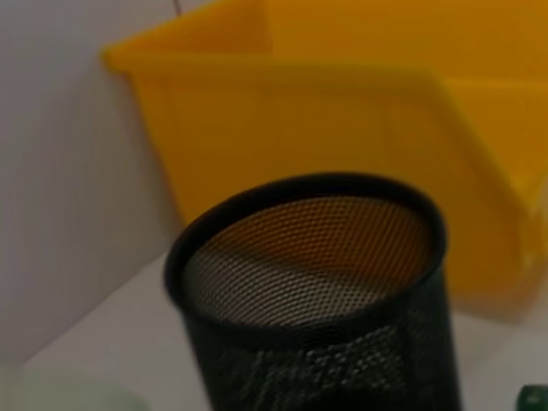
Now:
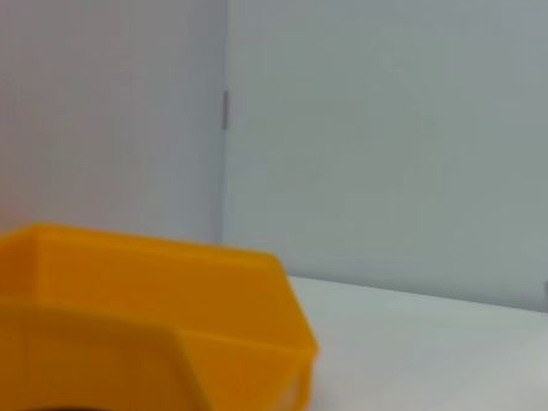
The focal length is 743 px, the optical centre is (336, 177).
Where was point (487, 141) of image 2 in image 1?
out of view
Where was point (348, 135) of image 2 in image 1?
out of view
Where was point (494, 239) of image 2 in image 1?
out of view
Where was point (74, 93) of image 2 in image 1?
out of view
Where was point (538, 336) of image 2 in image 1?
out of view
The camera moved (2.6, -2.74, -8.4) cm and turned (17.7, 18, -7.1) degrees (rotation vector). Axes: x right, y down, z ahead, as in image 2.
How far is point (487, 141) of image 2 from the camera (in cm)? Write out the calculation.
In image 1: out of view, so can't triangulate
Depth by eye: about 76.7 cm
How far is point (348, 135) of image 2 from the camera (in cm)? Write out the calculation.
In image 1: out of view, so can't triangulate
Depth by eye: about 80.0 cm
